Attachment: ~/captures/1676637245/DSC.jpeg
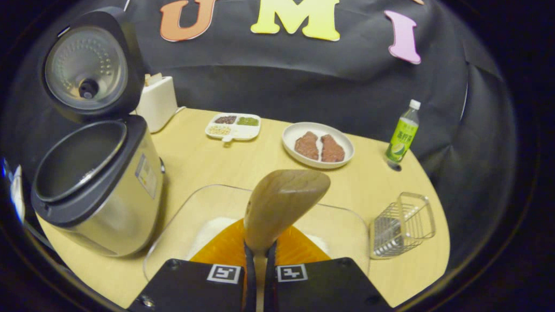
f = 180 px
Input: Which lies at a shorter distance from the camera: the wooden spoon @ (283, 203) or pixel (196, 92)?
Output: Going with the wooden spoon @ (283, 203).
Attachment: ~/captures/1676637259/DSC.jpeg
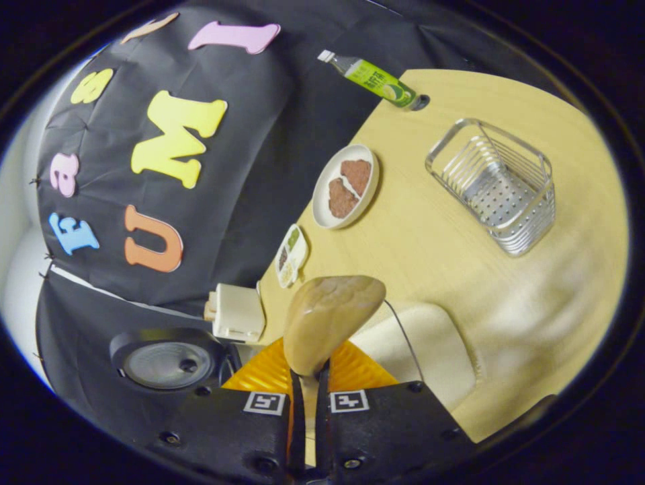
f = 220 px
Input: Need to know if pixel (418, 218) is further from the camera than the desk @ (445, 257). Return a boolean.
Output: True
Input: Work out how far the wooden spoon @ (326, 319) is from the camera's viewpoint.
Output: 0.077 m from the camera.
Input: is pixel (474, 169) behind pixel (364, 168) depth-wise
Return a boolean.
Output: False
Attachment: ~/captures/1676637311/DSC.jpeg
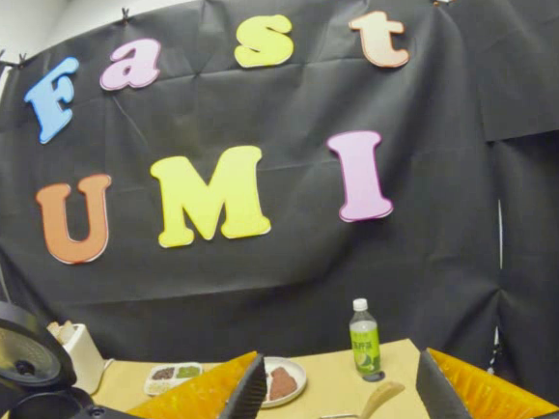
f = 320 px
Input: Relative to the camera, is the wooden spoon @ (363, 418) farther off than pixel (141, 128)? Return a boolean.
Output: False
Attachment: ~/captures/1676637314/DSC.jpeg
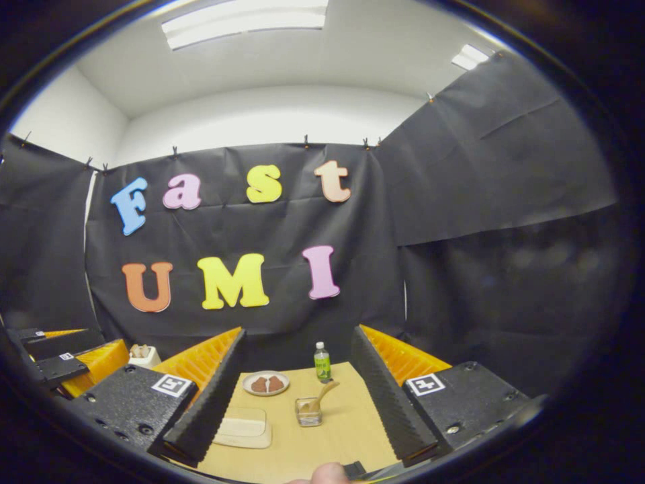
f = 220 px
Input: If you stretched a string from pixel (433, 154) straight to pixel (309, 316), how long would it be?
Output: Around 1.154 m, point to point.
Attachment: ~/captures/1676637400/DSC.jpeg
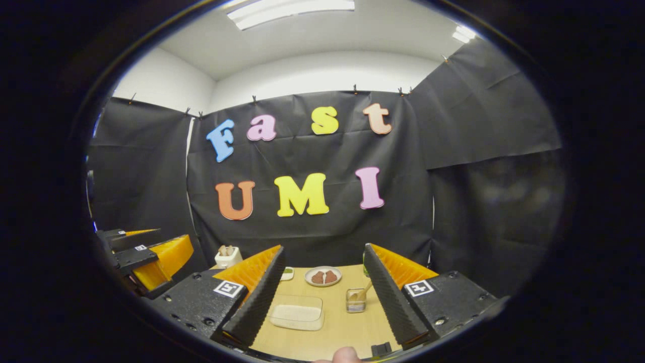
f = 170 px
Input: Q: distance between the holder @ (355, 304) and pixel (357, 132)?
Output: 1.158 m
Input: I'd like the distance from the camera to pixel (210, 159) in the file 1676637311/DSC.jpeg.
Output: Looks like 0.934 m.
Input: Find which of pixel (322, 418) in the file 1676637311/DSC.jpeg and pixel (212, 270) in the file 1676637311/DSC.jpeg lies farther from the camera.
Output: Pixel (212, 270) in the file 1676637311/DSC.jpeg is farther.
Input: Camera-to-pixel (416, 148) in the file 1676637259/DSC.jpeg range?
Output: Close to 0.300 m.
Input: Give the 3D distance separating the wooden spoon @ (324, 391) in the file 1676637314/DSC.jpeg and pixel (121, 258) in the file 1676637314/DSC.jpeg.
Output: The distance is about 1.236 m.
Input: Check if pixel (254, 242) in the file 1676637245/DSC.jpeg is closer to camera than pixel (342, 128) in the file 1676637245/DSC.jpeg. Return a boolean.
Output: True
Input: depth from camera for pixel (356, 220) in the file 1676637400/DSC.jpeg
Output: Looks like 1.030 m.
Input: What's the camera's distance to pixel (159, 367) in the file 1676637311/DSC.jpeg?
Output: 0.732 m, roughly.
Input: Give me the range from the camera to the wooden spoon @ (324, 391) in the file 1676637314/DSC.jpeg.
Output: Somewhere near 0.477 m.
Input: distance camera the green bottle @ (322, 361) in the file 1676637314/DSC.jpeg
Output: Estimated at 0.733 m.
